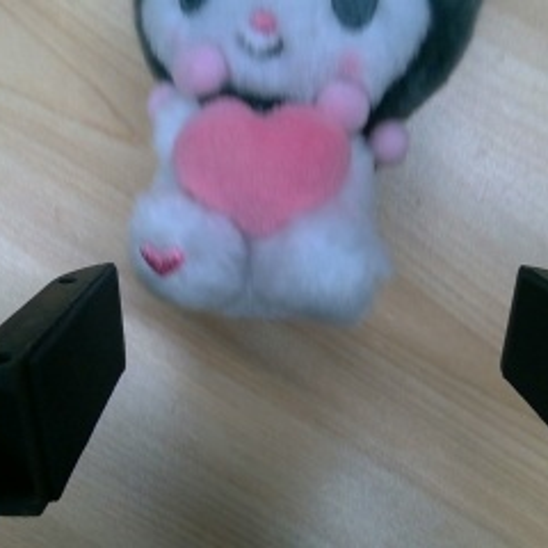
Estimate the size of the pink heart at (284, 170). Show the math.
Actual span ≈ 3.0 cm
Opposite edges: (177, 162), (346, 176)
Span in pixels = √((346 - 177)² + (176 - 162)²) = 170 px
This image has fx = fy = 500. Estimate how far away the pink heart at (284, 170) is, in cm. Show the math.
Distance = focal length × actual span / span in pixels = 500 × 3.0 / 170 = 8.8 cm
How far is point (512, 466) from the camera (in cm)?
14.4
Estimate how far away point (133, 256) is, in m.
0.091
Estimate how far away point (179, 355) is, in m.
0.139
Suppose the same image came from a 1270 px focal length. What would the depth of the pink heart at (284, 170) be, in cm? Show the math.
Distance = focal length × actual span / span in pixels = 1270 × 3.0 / 170 = 22.4 cm
